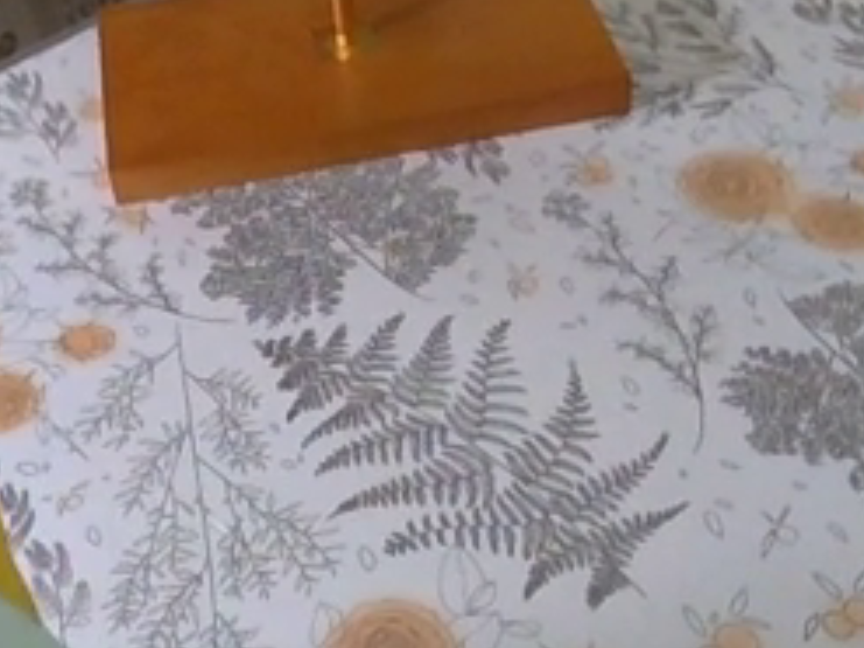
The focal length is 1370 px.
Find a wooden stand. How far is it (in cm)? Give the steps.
Position in the image: (477, 40)
Edge pixels: (108, 106), (596, 17)
Size in pixels = sqrt((596 - 108)^2 + (106 - 17)^2) = 496 px
Real size ≈ 20.8 cm
Depth = focal length * real size / size in pixels = 1370 * 20.8 / 496 = 57.5 cm
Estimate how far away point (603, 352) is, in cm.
47.1
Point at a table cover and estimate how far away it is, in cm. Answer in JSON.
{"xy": [557, 523], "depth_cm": 42.7}
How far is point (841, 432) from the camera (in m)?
0.435
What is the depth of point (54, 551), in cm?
44.7
